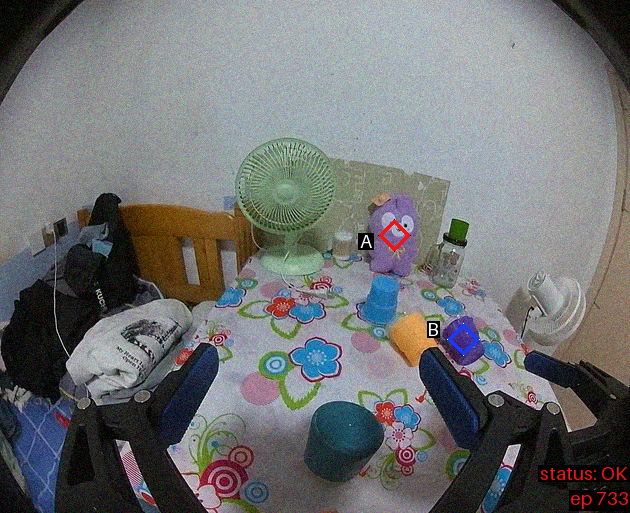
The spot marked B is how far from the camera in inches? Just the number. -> 14.0
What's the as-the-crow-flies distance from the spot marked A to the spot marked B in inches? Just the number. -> 13.5
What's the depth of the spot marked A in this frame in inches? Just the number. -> 24.2
